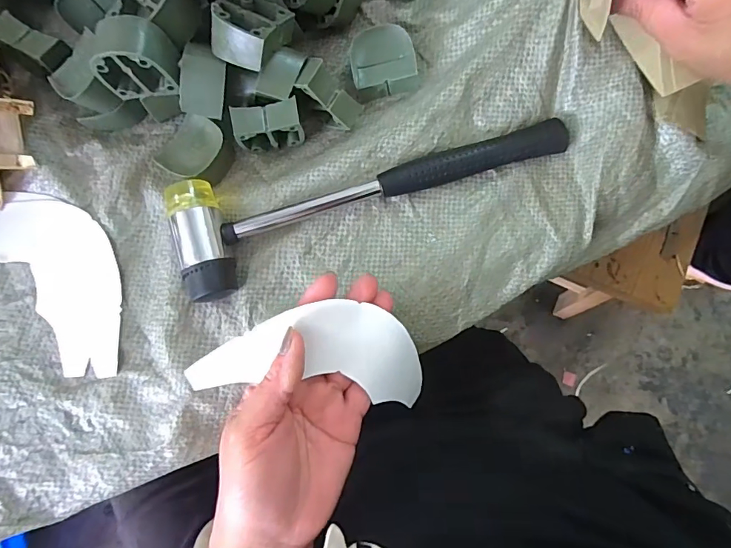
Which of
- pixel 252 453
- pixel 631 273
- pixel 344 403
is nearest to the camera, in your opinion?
pixel 252 453

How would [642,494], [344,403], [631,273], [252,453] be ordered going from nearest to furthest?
[252,453]
[344,403]
[642,494]
[631,273]

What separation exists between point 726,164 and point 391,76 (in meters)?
0.236

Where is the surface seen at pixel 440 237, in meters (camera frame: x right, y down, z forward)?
(0.052, -0.026, 0.300)

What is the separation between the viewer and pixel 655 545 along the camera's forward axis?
27.9 cm

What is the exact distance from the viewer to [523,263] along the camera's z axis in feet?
0.999

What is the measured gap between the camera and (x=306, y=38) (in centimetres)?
31.7

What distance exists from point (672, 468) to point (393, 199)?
387 millimetres

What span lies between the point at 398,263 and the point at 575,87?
171 millimetres

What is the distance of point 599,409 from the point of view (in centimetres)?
96.2

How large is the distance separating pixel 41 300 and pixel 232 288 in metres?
0.134

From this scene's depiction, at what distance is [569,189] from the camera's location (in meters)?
0.305

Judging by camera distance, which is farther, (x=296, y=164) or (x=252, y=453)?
(x=296, y=164)

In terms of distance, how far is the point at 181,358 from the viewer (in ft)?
0.954

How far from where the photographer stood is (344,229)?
304 millimetres

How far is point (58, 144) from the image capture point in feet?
1.009

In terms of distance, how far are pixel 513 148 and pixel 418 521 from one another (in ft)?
0.848

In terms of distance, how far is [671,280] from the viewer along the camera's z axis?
1.840 feet

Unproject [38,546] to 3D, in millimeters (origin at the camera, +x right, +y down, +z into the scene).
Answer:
(-744, 617, 1036)

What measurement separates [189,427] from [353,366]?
114 millimetres

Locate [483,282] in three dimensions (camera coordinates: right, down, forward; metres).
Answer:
(0.083, 0.005, 0.306)

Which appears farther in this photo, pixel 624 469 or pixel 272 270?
pixel 624 469

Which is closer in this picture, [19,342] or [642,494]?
[19,342]
